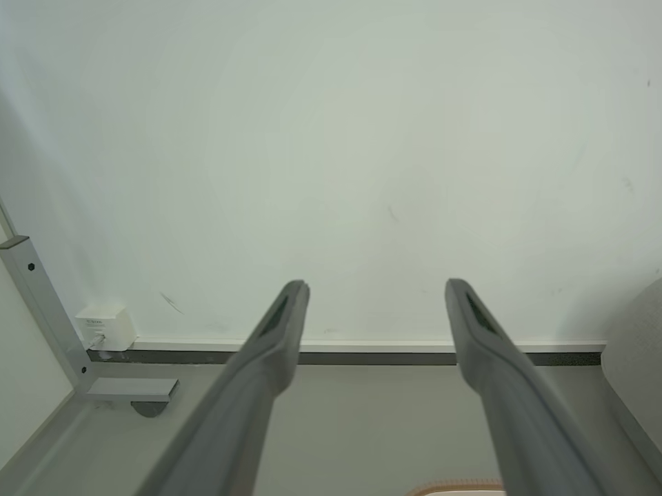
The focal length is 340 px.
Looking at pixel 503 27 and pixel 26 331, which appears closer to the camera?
pixel 503 27

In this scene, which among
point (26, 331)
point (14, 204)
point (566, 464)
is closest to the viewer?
point (566, 464)

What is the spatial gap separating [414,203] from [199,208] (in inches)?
15.67

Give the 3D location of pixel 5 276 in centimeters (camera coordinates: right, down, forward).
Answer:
(-50.6, 4.5, 55.3)

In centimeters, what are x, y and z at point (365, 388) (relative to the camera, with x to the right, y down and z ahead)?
(7.6, 31.3, 73.0)

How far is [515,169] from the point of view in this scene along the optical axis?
1.857 feet

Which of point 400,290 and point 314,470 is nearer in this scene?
point 314,470

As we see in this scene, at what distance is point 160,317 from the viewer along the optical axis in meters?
0.778

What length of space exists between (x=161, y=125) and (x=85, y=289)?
41.6 cm

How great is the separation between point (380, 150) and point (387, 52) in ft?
0.482

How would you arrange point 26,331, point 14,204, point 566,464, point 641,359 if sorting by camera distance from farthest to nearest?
point 14,204
point 26,331
point 641,359
point 566,464

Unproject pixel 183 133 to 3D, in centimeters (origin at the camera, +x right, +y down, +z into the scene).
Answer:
(-24.8, -19.4, 60.1)

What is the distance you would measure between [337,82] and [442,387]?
64.5cm

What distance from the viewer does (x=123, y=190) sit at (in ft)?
2.152

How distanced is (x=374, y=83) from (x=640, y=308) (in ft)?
1.915

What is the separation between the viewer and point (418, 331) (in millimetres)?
739

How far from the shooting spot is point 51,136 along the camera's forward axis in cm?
62.6

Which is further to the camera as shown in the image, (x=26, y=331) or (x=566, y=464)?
(x=26, y=331)

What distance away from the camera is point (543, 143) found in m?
0.543

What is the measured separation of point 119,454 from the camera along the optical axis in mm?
627

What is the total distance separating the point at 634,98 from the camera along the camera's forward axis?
49.5cm

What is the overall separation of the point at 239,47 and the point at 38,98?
36.0 centimetres

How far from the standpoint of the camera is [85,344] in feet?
2.532
